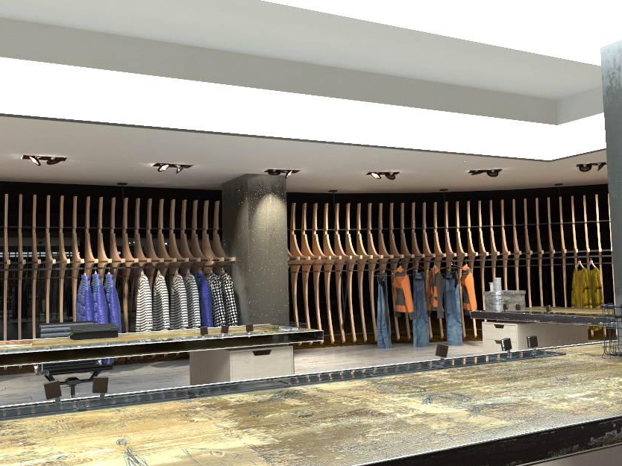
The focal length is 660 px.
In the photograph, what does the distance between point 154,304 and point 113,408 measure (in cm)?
759

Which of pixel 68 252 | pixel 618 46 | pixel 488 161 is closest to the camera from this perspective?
pixel 618 46

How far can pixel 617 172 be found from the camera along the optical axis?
378cm

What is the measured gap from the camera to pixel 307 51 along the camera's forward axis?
4560 mm

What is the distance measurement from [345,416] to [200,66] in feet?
9.68

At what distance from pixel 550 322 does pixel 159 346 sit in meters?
3.94

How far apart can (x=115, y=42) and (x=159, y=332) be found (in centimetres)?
278

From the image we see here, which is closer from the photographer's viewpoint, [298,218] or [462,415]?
[462,415]

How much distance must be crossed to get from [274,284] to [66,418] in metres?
7.57

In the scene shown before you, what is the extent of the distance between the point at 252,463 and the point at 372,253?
10.0 meters

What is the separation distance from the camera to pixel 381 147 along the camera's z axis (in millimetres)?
6825

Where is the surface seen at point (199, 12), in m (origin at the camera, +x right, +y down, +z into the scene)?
(-0.65, -1.29, 3.87)

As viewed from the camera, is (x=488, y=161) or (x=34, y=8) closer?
(x=34, y=8)

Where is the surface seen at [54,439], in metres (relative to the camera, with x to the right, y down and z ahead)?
(-0.77, 0.62, 2.03)

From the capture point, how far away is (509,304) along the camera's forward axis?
25.5 ft

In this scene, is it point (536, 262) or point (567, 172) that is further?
point (536, 262)

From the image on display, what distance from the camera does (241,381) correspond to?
2934mm

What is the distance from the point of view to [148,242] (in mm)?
10431

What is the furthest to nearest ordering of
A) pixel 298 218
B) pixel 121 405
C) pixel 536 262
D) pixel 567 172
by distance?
1. pixel 536 262
2. pixel 298 218
3. pixel 567 172
4. pixel 121 405

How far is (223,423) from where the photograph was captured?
2169mm

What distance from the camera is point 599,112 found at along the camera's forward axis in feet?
18.2

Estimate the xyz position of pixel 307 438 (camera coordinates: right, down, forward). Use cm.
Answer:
(-1, 59, 192)

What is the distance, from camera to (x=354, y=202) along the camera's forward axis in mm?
15131
